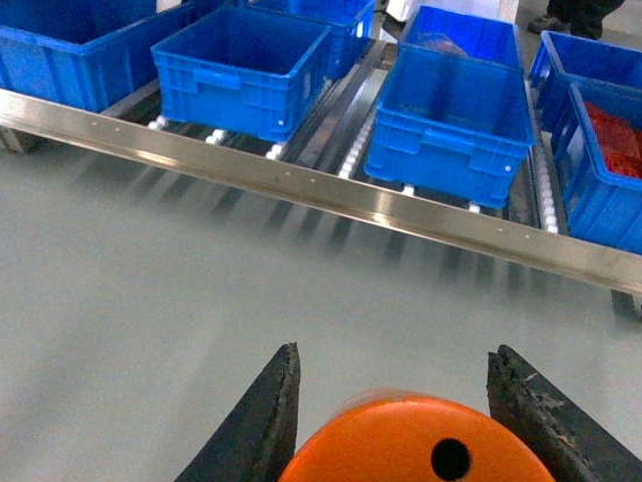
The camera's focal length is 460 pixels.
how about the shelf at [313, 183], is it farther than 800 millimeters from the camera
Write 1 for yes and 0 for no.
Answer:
1
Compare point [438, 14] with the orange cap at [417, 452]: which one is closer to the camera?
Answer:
The orange cap at [417, 452].
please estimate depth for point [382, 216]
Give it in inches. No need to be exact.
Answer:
About 40 inches.
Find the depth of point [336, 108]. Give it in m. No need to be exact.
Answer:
About 1.22 meters.
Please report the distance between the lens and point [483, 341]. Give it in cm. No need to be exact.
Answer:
About 117 centimeters.
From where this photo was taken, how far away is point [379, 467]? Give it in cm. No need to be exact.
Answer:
About 7 centimeters.
